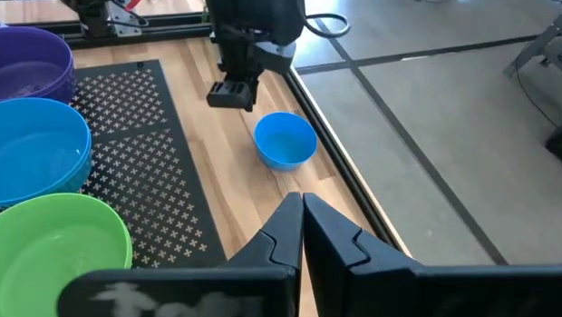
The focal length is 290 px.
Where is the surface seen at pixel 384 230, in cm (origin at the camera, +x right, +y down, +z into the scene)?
(18.5, 12.7, 52.5)

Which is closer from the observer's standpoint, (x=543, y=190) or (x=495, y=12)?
(x=543, y=190)

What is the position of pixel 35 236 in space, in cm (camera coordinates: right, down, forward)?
(-21.9, 7.0, 26.2)

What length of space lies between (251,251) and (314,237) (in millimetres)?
27

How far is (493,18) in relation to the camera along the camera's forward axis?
311.3 cm

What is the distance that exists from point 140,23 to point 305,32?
6.096 feet

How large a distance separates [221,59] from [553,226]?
220.4 cm

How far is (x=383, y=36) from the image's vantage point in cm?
252.0

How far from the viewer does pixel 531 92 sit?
8.083 feet

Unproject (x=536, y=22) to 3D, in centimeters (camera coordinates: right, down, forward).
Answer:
(282.6, -150.4, 324.3)

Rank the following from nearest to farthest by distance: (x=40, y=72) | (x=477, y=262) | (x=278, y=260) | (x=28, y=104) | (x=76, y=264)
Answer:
(x=278, y=260) < (x=76, y=264) < (x=28, y=104) < (x=40, y=72) < (x=477, y=262)

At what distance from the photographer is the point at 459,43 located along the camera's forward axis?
106.33 inches

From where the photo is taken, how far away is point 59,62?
385 mm

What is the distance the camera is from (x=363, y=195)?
555 mm

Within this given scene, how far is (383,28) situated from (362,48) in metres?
0.442

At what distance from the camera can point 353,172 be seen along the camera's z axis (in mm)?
580

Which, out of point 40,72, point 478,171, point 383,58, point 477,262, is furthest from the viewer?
point 383,58

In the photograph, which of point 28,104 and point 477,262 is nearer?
point 28,104

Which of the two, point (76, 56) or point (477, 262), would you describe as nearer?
point (76, 56)

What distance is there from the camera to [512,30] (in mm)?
3029

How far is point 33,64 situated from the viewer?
388 millimetres

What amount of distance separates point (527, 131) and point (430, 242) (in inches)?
55.43

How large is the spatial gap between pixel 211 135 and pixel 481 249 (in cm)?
162.8
